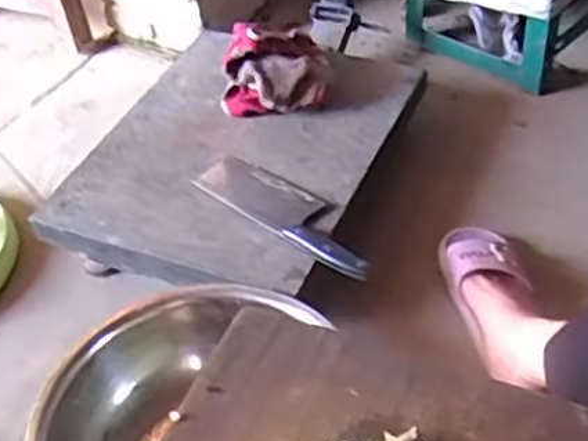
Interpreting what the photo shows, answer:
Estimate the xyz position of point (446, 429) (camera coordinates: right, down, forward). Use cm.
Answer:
(10.9, 15.0, 60.8)

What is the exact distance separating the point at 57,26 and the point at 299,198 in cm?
85.9

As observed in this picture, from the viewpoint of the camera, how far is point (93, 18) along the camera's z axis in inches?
68.87

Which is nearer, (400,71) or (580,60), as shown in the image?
(400,71)

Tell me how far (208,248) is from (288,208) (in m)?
0.121

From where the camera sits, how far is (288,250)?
1066 mm

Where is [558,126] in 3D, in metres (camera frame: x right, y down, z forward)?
(0.430, -0.153, 1.374)

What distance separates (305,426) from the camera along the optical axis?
61.9 cm

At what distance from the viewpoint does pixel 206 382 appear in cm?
65.2

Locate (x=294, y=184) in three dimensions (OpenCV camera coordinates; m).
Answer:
(0.000, -0.050, 1.171)

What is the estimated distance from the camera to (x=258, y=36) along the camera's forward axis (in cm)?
121.9

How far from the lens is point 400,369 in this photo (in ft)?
2.132

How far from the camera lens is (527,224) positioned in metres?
1.245

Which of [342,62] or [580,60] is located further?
[580,60]

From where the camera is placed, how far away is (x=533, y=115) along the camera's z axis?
1.397m

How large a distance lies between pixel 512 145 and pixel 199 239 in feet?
1.822

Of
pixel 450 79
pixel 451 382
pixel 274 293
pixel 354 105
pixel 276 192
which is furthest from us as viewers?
pixel 450 79

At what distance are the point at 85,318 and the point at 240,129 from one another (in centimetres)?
35.9

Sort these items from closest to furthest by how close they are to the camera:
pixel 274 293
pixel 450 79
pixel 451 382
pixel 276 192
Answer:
pixel 451 382, pixel 274 293, pixel 276 192, pixel 450 79

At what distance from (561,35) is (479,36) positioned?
165 millimetres

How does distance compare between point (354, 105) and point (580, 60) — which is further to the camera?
point (580, 60)

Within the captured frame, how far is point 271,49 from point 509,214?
437 mm

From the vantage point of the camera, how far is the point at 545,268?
1124 millimetres
